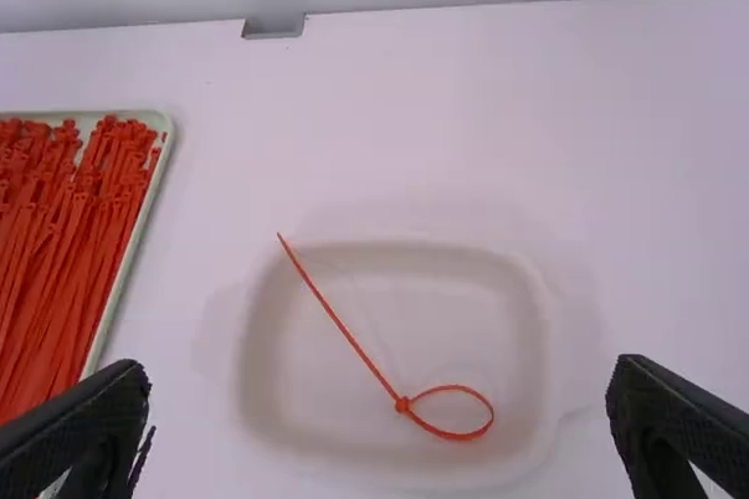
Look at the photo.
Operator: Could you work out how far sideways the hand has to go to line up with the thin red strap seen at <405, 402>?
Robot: right 1.6 cm
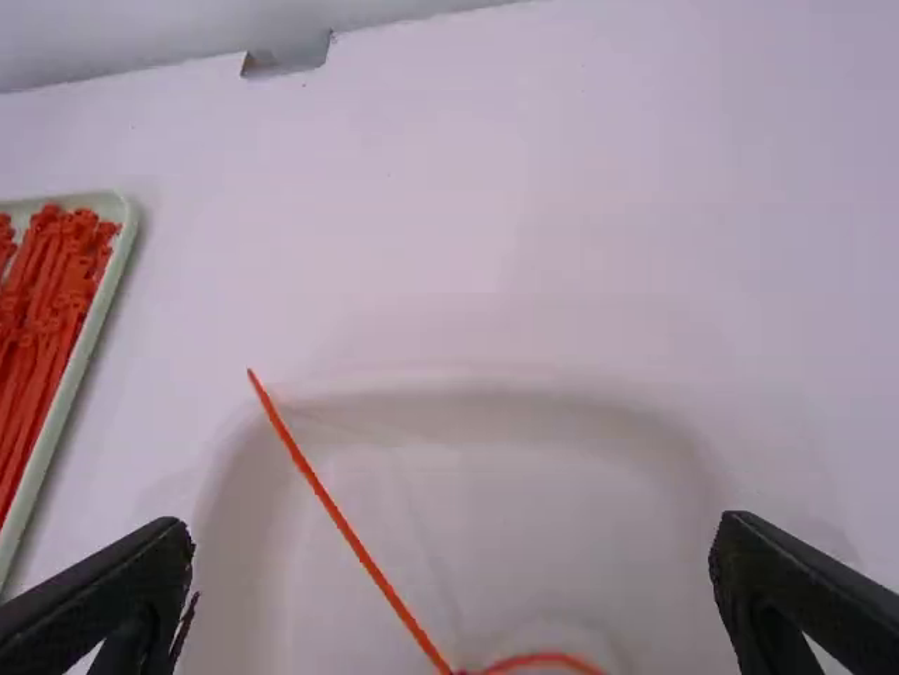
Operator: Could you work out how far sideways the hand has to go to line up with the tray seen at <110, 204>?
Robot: left 21.4 cm
